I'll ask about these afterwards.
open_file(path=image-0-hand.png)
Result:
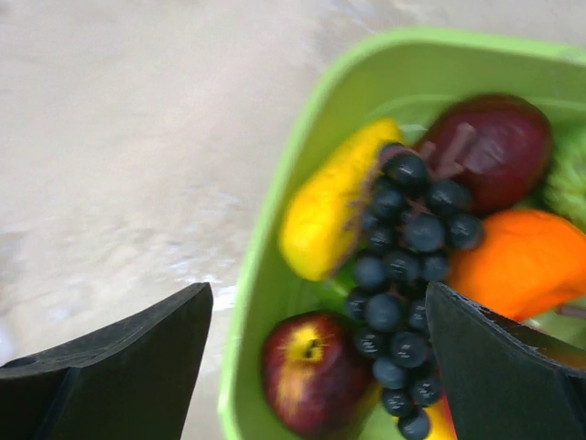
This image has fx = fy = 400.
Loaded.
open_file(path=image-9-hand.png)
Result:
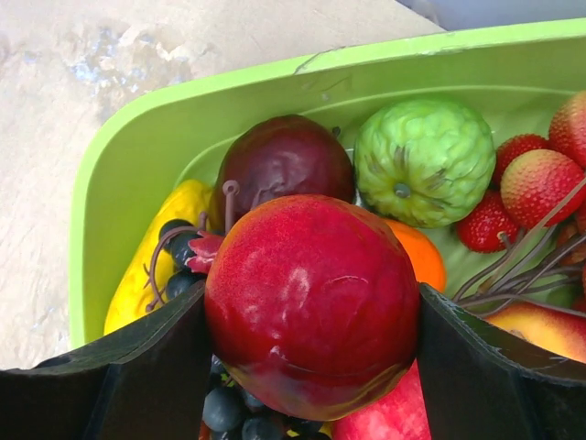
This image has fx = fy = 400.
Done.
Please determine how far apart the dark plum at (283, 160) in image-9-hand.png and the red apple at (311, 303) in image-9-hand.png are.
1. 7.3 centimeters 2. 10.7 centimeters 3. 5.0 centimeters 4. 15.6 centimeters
2

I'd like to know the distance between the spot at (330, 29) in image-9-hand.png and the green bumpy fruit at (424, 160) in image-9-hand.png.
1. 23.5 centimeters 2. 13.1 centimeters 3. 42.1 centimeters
2

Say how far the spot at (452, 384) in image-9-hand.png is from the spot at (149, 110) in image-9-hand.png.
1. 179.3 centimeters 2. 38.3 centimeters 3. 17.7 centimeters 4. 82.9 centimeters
3

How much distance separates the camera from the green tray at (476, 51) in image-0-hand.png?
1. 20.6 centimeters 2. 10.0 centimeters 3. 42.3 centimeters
1

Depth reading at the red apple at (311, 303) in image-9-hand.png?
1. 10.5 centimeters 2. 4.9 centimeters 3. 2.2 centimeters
1

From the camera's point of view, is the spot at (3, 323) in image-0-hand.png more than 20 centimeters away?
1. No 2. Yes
2

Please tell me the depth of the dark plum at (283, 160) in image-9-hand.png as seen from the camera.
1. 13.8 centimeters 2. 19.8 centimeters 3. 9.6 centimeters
2

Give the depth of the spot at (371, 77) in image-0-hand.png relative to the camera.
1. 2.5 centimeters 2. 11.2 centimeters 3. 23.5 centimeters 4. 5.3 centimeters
3

